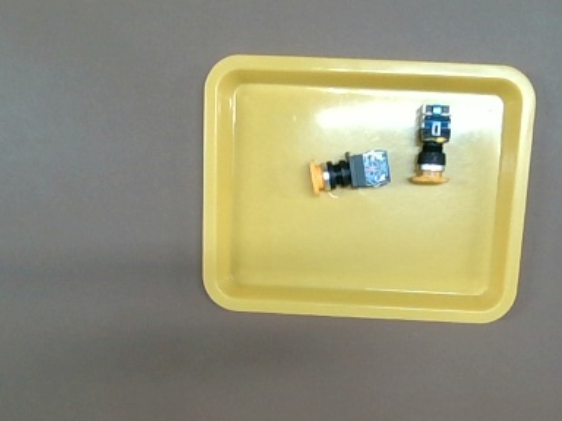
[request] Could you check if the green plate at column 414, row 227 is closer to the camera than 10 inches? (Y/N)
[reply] I can't see the green plate here.
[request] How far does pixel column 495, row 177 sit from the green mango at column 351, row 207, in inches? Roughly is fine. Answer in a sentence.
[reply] I can't answer that: there isn't a green mango in the photo.
